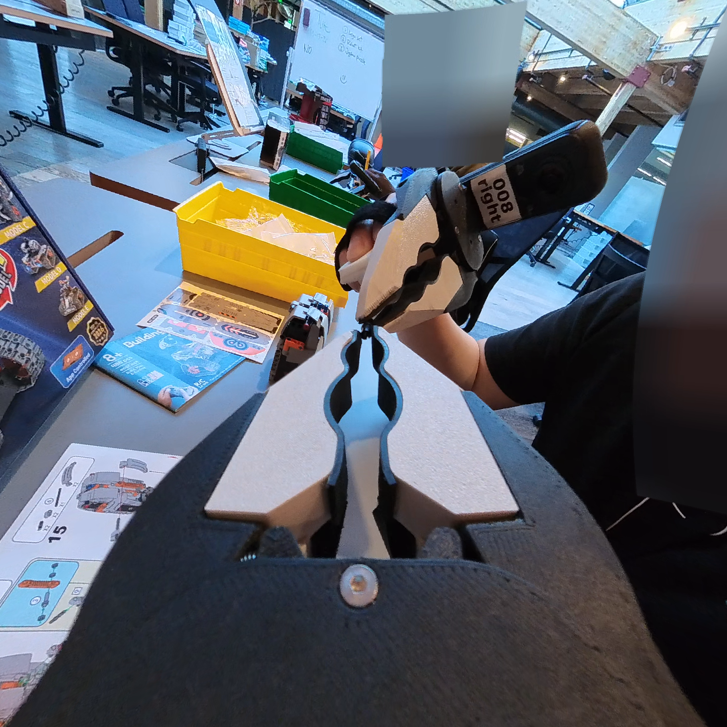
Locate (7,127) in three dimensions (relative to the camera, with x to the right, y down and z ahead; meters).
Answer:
(-2.437, -1.622, 2.242)

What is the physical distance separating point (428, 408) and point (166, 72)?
16.742 feet

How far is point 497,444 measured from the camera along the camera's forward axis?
0.258ft

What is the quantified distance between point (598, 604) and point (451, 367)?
1.295 feet

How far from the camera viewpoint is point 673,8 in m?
4.347

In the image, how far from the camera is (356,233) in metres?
0.206

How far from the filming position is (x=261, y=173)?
1086 millimetres

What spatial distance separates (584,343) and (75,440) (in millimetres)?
532

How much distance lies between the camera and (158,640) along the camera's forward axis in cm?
4.6

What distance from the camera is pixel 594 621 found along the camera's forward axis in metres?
0.049

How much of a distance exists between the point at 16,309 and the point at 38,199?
47.0cm

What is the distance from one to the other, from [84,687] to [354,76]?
4.170m

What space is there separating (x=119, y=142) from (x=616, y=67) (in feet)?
21.401

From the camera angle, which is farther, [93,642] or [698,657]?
[698,657]

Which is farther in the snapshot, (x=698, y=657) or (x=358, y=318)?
(x=698, y=657)

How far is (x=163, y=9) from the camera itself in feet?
13.828

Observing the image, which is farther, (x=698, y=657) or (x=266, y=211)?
(x=266, y=211)

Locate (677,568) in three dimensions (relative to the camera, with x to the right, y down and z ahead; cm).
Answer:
(25.2, 16.4, 25.6)

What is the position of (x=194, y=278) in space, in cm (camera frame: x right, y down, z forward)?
(-28.4, -14.6, 55.0)

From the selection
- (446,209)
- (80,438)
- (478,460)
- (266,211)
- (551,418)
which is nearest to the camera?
(478,460)

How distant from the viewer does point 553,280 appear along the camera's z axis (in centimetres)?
482.9

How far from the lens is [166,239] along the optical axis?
1.994 ft

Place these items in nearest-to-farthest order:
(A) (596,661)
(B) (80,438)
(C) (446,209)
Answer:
1. (A) (596,661)
2. (C) (446,209)
3. (B) (80,438)
